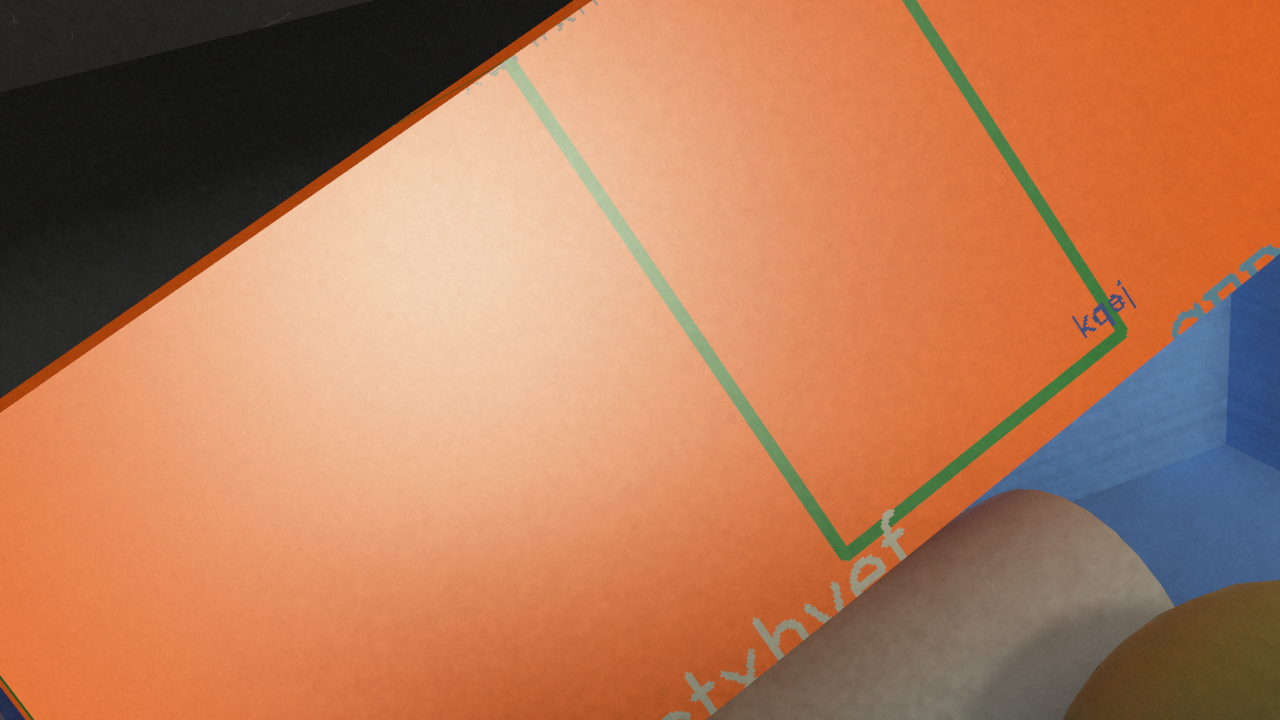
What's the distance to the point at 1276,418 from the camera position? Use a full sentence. The point at 1276,418 has a depth from the camera of 48.0 cm.
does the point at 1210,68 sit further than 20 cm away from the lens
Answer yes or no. Yes.
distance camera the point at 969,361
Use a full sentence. The range from the camera to the point at 969,361 is 29.6 cm.
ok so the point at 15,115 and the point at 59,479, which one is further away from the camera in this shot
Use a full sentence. Of the point at 15,115 and the point at 59,479, the more distant from the viewpoint is the point at 15,115.
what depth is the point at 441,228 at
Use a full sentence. In this image, the depth of the point at 441,228 is roughly 27.5 cm.
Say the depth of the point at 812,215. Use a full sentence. The distance from the camera to the point at 812,215 comes out to 29.0 cm.
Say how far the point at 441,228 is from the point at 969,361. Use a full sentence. Going straight from the point at 441,228 to the point at 969,361 covers 7.2 cm.
